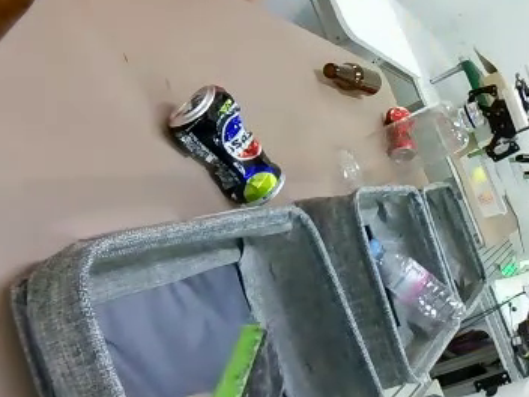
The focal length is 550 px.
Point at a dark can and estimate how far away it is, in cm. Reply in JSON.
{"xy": [208, 131], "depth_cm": 51.3}
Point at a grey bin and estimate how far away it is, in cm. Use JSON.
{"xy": [295, 293], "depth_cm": 52.9}
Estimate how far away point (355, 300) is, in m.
0.554
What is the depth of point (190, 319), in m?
0.431
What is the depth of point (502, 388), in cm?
102.0
